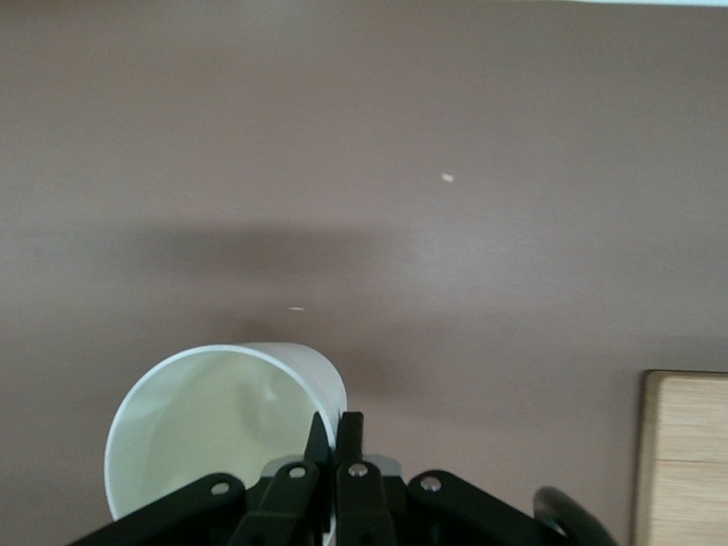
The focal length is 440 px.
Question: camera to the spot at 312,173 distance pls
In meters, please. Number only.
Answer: 0.281

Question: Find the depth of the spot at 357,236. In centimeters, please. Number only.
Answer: 28.3

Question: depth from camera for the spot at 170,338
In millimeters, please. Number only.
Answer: 285

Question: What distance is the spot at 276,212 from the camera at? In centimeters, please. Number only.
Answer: 28.2

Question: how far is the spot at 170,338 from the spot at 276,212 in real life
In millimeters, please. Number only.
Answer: 108

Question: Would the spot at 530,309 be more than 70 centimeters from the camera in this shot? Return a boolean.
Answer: false

